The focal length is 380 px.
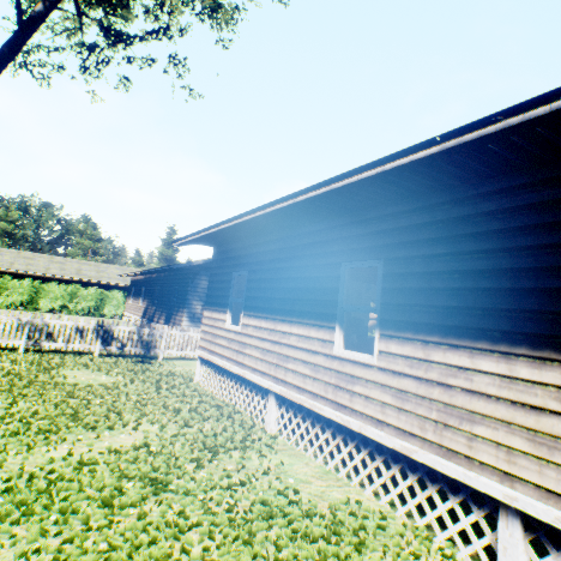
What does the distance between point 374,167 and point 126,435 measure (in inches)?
248

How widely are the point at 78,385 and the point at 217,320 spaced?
3.92 meters

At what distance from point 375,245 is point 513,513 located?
3698mm

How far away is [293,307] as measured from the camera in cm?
817

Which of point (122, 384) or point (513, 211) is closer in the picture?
point (513, 211)

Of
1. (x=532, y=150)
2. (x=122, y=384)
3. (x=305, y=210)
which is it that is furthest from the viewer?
(x=122, y=384)

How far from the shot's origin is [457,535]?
4.66 meters

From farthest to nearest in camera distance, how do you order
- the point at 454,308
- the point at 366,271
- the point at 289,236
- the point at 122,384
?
the point at 366,271, the point at 122,384, the point at 289,236, the point at 454,308

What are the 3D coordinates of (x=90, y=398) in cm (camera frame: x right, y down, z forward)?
(-442, 269, 935)

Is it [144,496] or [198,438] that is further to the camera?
[198,438]

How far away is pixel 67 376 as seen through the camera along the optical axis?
37.3 ft

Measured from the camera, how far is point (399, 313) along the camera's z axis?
221 inches

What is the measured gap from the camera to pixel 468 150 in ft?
12.2

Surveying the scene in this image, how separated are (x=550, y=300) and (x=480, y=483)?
2064 mm

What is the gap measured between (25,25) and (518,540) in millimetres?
17609

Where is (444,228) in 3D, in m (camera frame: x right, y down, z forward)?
(2.22, -0.72, 5.11)

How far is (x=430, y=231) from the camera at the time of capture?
5.30m

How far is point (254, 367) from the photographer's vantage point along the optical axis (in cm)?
927

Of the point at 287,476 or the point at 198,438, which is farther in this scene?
the point at 198,438

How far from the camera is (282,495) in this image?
559cm

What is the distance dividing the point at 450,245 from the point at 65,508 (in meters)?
5.50

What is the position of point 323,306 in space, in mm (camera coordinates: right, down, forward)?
(806, 448, 7263)

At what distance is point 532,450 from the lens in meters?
3.95
